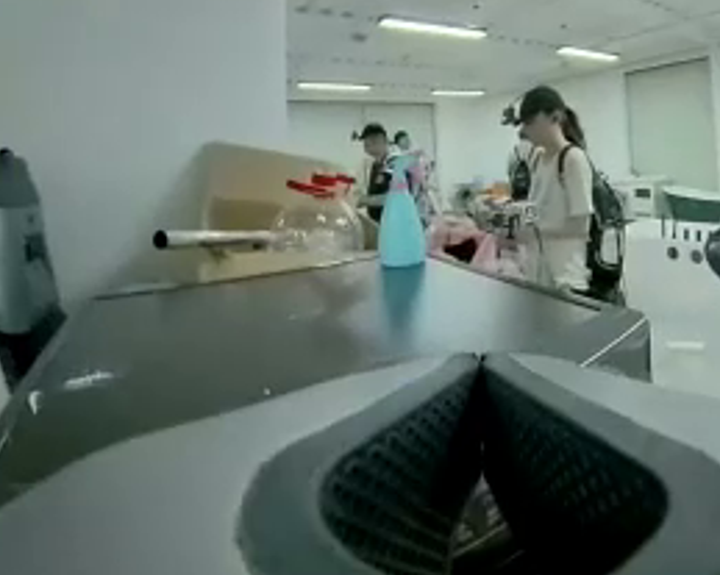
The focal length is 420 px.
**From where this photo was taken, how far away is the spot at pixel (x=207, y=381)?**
40.4 centimetres

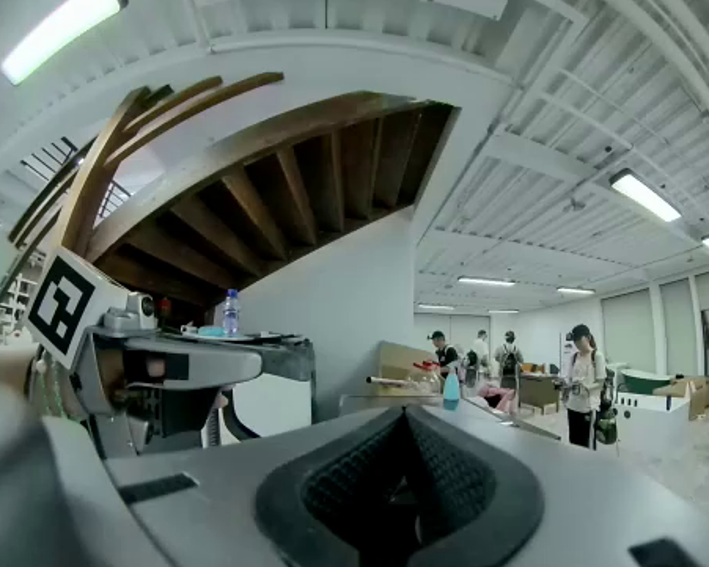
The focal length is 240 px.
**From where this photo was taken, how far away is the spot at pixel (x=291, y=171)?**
131.1 centimetres

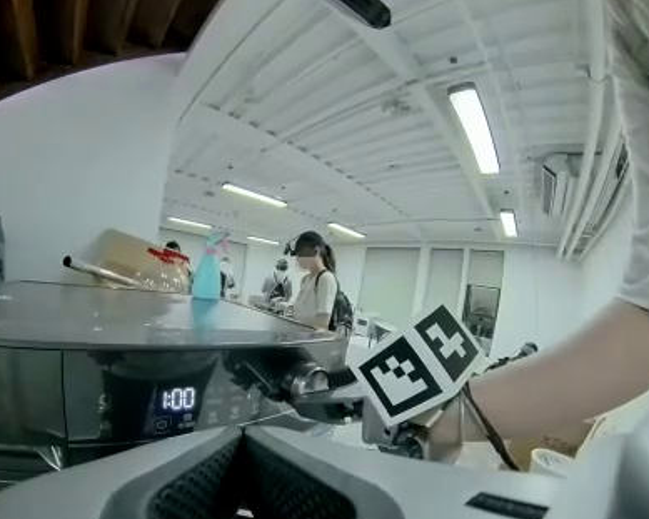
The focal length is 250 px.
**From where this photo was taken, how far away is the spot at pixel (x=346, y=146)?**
302.1 centimetres

